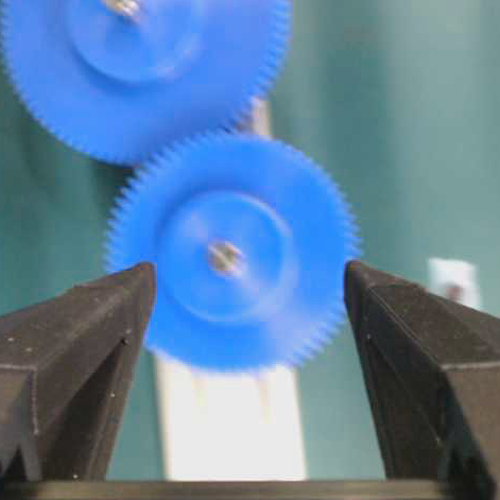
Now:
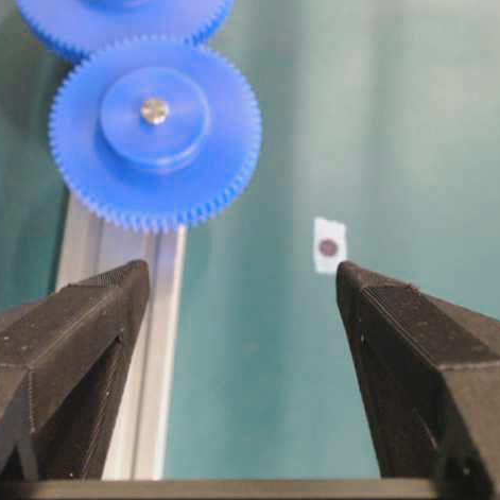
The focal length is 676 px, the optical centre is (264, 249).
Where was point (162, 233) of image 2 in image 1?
hidden
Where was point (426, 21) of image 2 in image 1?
out of view
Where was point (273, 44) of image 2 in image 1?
[343, 25]
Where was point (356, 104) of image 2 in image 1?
[466, 90]
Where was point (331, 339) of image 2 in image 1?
hidden
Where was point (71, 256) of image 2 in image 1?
[171, 369]
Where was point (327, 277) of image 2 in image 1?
hidden
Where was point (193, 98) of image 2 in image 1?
[266, 225]
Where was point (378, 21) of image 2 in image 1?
out of view
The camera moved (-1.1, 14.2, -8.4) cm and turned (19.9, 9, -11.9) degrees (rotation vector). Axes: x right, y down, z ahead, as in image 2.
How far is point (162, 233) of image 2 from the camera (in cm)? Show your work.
Same point in image 1: hidden, so can't triangulate
Depth by eye ≈ 36.8 cm
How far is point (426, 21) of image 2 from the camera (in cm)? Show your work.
Same point in image 1: out of view, so can't triangulate
Depth by eye ≈ 44.1 cm
